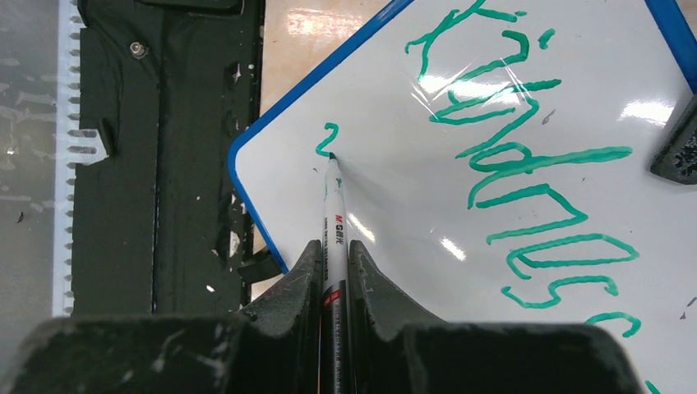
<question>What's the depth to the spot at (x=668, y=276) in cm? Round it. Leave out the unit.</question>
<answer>13</answer>
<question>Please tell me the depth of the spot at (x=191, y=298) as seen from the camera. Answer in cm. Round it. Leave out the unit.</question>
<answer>25</answer>
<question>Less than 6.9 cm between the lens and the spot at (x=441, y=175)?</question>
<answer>no</answer>
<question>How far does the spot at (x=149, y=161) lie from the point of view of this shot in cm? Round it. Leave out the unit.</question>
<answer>24</answer>
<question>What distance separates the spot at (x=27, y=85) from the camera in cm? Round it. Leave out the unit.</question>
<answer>23</answer>
